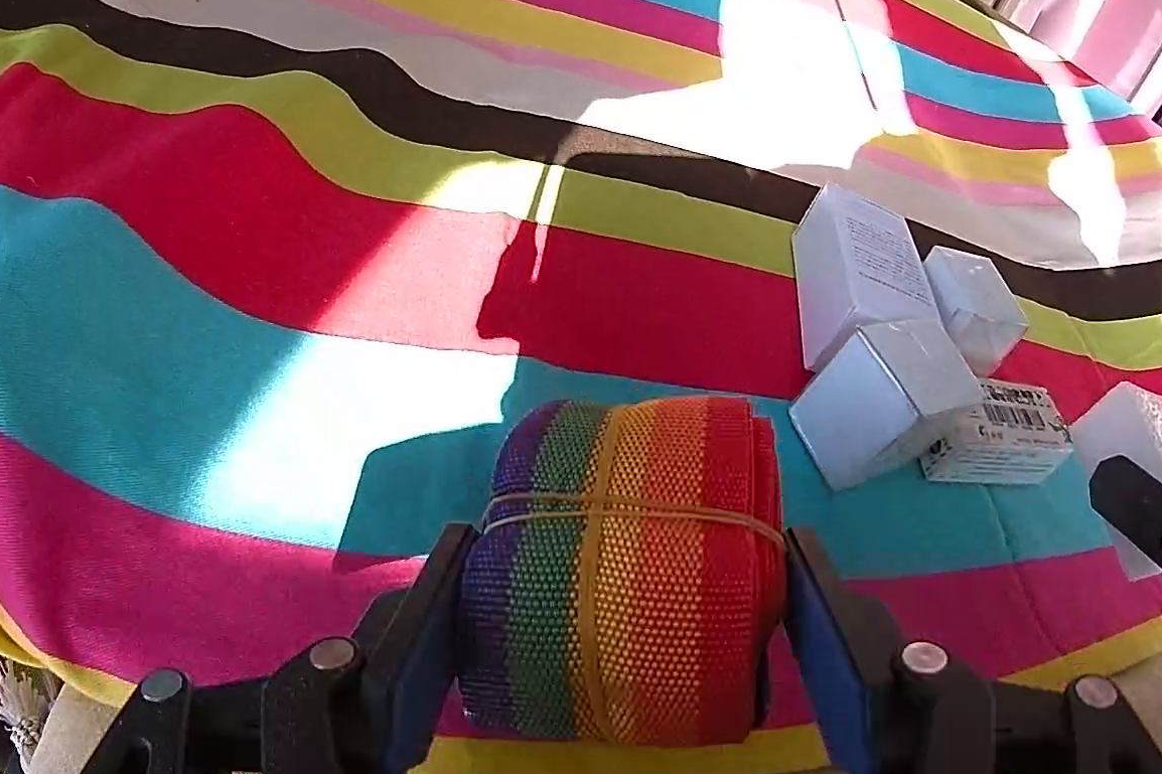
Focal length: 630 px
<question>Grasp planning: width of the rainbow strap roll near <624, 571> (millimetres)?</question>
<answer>56</answer>
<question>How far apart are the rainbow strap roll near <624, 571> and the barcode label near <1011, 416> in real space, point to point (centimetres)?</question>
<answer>18.0</answer>
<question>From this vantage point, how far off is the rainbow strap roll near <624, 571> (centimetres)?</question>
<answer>9.8</answer>
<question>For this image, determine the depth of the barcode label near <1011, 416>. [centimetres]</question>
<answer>20.3</answer>
